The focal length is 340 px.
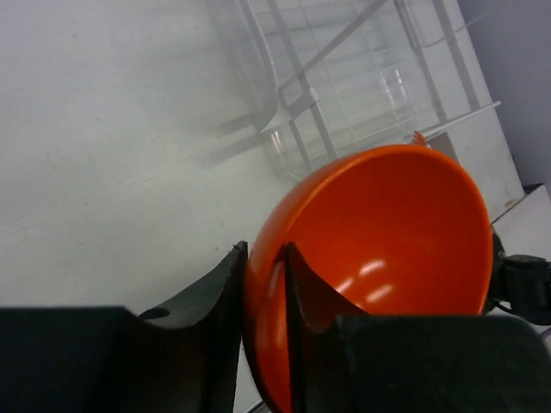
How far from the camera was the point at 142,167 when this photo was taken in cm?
36.6

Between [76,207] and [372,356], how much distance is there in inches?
14.63

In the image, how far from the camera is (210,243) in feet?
1.282

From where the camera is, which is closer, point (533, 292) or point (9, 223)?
point (9, 223)

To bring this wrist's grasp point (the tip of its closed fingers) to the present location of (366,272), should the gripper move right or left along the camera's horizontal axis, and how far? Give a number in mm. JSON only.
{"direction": "right", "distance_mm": 55}

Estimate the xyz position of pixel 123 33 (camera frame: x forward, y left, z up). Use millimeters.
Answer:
(369, 175, 196)

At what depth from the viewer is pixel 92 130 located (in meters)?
0.347

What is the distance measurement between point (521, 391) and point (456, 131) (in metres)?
0.664

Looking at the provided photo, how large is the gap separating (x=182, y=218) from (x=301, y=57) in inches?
10.97

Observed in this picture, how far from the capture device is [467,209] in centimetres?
16.2

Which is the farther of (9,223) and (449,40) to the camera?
(449,40)

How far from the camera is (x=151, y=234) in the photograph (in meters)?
0.364

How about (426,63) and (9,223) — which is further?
(426,63)

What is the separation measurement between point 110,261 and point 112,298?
3.8cm

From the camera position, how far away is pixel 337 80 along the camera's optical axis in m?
0.492

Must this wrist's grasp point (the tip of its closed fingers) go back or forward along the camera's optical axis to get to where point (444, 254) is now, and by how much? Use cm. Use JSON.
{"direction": "forward", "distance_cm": 3.0}

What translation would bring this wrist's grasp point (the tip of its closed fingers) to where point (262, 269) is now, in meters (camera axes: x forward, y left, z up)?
(-0.032, -0.002, 0.003)

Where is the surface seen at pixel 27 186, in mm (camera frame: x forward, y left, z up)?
(318, 243, 22)

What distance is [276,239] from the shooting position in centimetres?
12.0

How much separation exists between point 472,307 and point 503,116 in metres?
0.671

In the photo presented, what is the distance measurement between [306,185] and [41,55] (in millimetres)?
350

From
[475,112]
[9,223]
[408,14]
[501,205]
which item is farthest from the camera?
[501,205]

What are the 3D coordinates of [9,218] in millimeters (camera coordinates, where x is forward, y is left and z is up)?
(310, 254, -8)

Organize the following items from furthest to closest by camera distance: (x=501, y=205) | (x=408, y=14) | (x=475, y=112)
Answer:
(x=501, y=205) → (x=408, y=14) → (x=475, y=112)

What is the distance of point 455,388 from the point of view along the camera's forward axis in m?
0.030

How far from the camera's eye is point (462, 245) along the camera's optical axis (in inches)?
6.82

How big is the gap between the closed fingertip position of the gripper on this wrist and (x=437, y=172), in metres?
0.089
